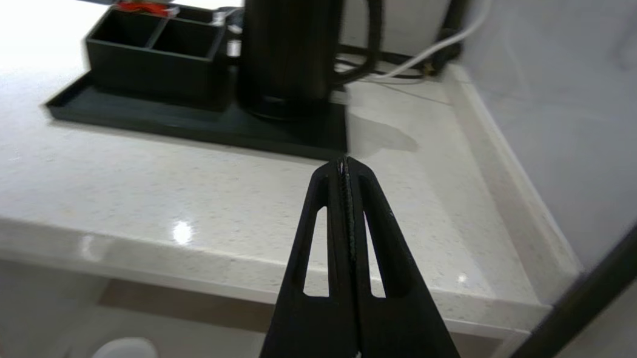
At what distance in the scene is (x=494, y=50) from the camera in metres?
0.58

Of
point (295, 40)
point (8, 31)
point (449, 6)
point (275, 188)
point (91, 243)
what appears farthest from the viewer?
point (449, 6)

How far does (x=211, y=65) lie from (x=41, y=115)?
19.2 cm

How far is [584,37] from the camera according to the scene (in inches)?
15.65

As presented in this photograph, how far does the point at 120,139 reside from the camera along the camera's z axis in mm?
404

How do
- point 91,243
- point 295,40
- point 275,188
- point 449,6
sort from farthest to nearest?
point 449,6 → point 295,40 → point 275,188 → point 91,243

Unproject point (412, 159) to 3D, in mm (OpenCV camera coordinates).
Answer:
(115, -23, 484)

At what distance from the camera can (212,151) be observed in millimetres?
418

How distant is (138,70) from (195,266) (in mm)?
278

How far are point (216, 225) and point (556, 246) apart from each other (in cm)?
30.3

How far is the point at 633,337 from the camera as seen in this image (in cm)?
30.2

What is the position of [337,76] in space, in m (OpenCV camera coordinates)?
(0.024, -0.135, 0.521)

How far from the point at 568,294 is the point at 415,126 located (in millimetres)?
285

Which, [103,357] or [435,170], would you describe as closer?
[435,170]

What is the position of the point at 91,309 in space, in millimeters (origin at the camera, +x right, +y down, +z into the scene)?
(-388, 224, 656)

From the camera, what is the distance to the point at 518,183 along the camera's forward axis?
42.8 cm

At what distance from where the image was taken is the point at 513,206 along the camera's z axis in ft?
1.37

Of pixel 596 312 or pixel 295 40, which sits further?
pixel 295 40

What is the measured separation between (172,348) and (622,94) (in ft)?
2.19

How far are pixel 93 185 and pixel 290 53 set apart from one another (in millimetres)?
257

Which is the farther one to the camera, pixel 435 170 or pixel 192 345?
pixel 192 345

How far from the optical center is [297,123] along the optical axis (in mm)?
490

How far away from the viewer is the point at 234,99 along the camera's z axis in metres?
0.52
